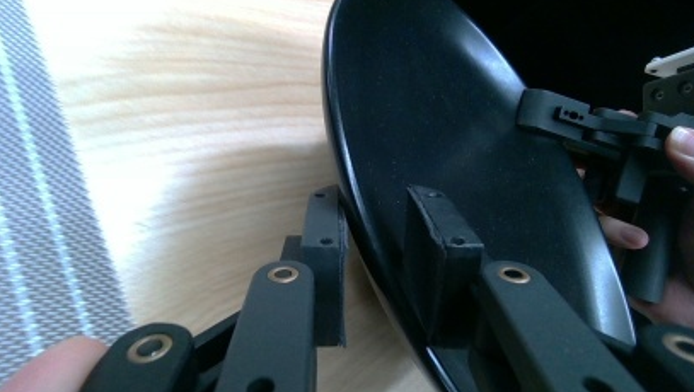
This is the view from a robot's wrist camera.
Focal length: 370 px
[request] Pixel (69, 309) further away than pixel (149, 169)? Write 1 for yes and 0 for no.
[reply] 0
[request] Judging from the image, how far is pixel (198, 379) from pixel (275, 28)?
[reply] Pixel (275, 28) lies at a distance from pixel (198, 379) of about 23.7 centimetres.
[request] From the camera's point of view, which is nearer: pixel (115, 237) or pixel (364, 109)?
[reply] The nearer to the camera, of pixel (115, 237) and pixel (364, 109), is pixel (115, 237).
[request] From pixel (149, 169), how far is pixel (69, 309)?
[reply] The real-world distance between pixel (149, 169) and pixel (69, 309) is approximately 6.0 centimetres.
